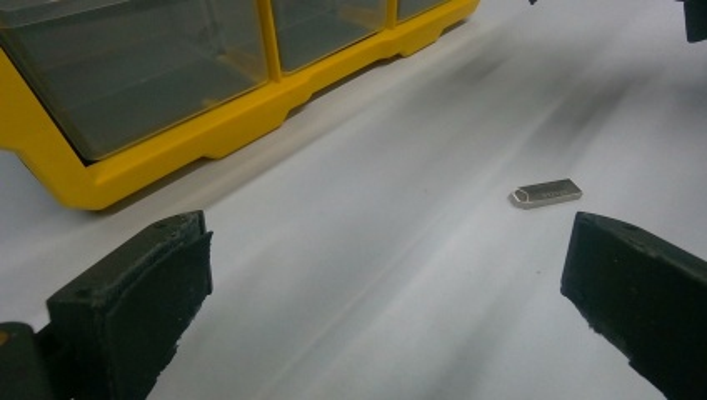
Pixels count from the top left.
What's the distance to point (487, 279) from the camera position?
[A] 16.6 cm
[B] 8.8 cm
[C] 4.6 cm
[D] 31.4 cm
A
How far back from the lens is the stick at (546, 194)?
[A] 19.7 cm
[B] 38.8 cm
A
Tell me the distance between point (487, 279) and the stick at (546, 194).
[A] 11.4 cm
[B] 6.7 cm
B
Which is the more faraway one, point (512, 264) or point (491, 177)?
[A] point (512, 264)
[B] point (491, 177)
B
Judging from the image, how far is point (512, 264) from point (195, 327)?
[A] 14.5 cm
[B] 6.7 cm
A
Tell me the distance from the viewpoint to point (586, 239).
[A] 7.2 cm
[B] 12.5 cm
A
depth of point (195, 327)
[A] 14.9 cm
[B] 3.4 cm
[C] 1.6 cm
[D] 7.1 cm
A
